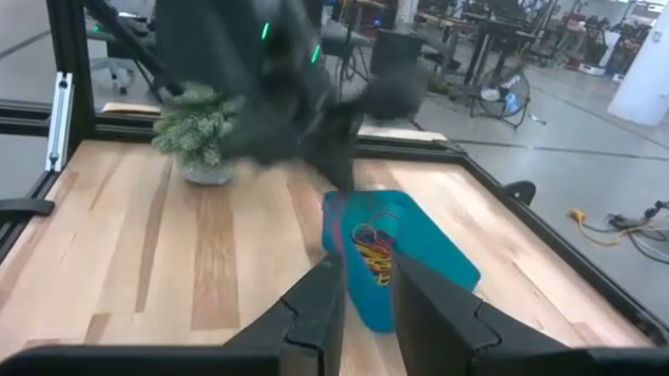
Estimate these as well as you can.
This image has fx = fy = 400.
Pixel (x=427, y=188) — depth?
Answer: 731 millimeters.
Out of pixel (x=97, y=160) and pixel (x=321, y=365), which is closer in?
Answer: Pixel (x=321, y=365).
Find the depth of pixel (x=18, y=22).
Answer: 3877 millimeters.
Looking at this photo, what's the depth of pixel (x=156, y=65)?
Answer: 620 millimeters.
